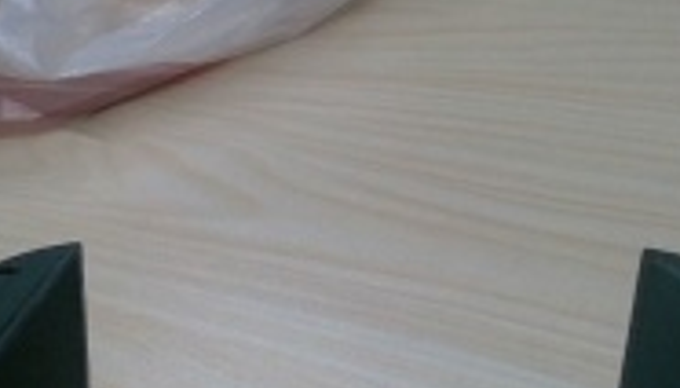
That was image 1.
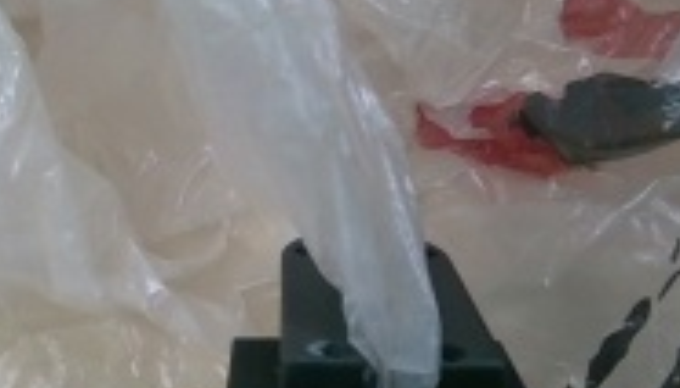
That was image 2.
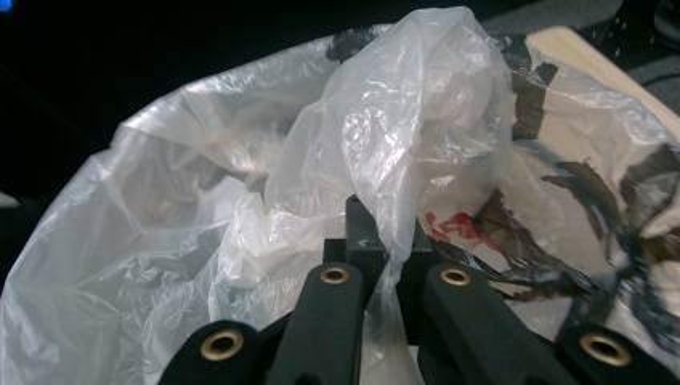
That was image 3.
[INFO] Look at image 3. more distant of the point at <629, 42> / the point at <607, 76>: The point at <629, 42>.
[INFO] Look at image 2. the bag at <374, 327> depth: 83mm.
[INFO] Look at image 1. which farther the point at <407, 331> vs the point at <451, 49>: The point at <451, 49>.
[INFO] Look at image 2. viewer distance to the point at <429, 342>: 81mm.
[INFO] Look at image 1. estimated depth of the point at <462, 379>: 188mm.
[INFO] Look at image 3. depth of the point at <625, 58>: 1322mm.
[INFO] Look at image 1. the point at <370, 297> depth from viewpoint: 213mm.
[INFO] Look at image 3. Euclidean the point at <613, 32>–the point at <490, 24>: 475mm.
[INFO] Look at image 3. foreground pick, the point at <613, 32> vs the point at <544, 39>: The point at <544, 39>.
